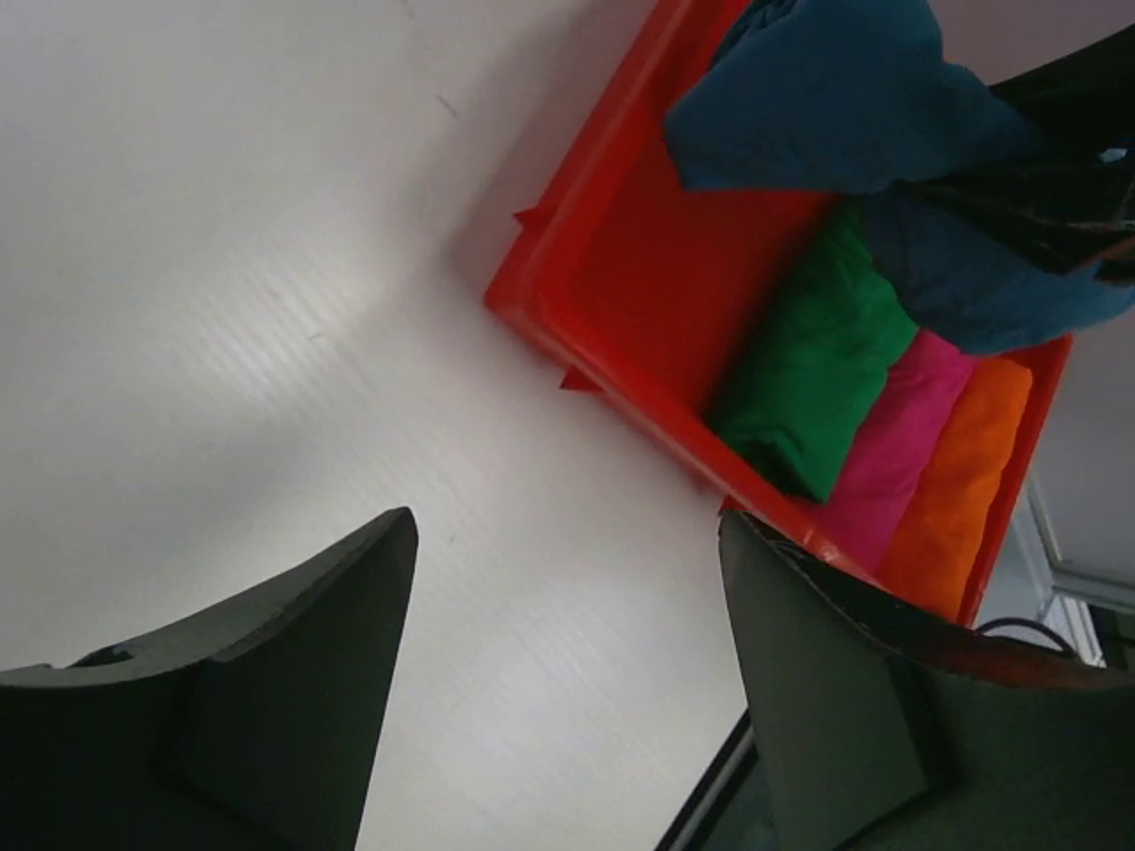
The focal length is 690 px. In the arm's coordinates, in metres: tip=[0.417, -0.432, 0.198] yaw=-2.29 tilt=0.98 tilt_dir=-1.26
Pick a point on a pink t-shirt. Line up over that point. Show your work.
Pink t-shirt: pixel (896, 452)
Going straight down, the gripper lands at: (316, 453)
Gap right in the image ≈ 0.359 m
Gap up in the image ≈ -0.020 m
Image right, in the arm's axes = (cos(yaw), sin(yaw)) = (cos(-2.29), sin(-2.29)) = (-0.659, -0.752)
Image up, in the arm's axes = (-sin(yaw), cos(yaw)) = (0.752, -0.659)
Move = gap right · image right + gap up · image up = 0.359 · (-0.659, -0.752) + (-0.020) · (0.752, -0.659) = (-0.252, -0.257) m
Target = tip + move = (0.417, -0.432) + (-0.252, -0.257) = (0.165, -0.689) m
Length of the move = √((-0.252)² + (-0.257)²) = 0.360 m
Lined up already (within 0.02 m)? 0.360 ≥ 0.02, so no
